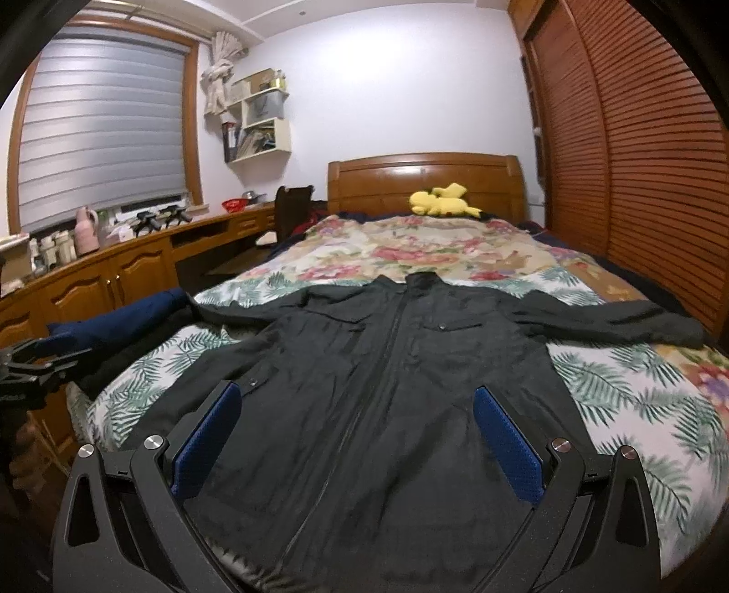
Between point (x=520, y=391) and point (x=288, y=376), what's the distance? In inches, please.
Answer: about 12.6 in
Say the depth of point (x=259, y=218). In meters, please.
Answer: about 2.003 m
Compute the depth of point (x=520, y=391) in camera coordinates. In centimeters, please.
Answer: about 30.6 cm
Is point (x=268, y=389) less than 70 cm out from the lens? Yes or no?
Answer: yes
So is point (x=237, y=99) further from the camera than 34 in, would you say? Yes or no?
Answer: yes
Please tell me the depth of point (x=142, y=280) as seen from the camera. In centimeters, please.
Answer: about 104.7 cm
